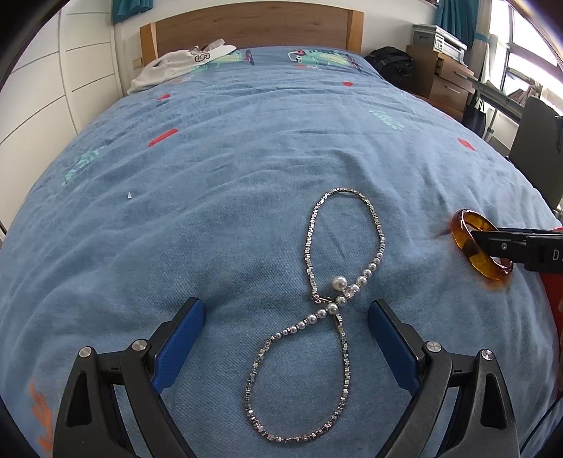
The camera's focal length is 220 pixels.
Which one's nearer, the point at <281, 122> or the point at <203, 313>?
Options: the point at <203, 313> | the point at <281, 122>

the point at <203, 313>

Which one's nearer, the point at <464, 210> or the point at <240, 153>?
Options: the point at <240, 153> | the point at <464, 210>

the point at <464, 210>

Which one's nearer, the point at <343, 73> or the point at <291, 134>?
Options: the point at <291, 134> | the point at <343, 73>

the point at <291, 134>

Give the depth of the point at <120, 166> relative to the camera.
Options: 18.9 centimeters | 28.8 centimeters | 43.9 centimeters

18.9 centimeters

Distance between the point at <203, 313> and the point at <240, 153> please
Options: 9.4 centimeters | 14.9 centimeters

14.9 centimeters

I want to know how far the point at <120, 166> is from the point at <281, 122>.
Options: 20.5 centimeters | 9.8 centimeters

20.5 centimeters

